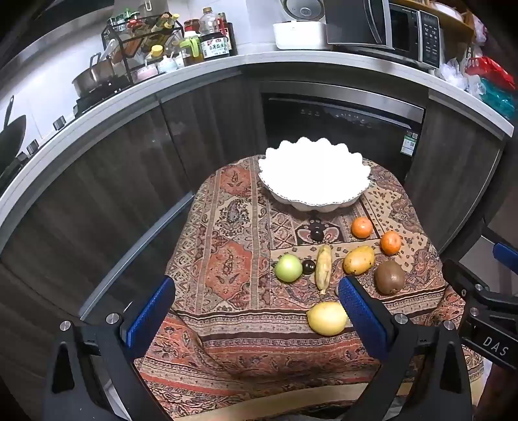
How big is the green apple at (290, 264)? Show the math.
Actual size ≈ 4.8 cm
Endpoints: (281, 280), (296, 256)
Apparent size = √((296 − 281)² + (280 − 256)²) = 28 px
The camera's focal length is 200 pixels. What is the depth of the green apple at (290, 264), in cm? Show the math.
Depth = focal length × actual size / apparent size = 200 × 4.8 / 28 = 34.3 cm
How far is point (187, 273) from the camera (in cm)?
38.4
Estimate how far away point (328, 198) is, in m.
0.40
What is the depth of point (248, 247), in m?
0.41
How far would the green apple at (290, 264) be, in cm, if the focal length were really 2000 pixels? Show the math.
Depth = focal length × actual size / apparent size = 2000 × 4.8 / 28 = 342.9 cm
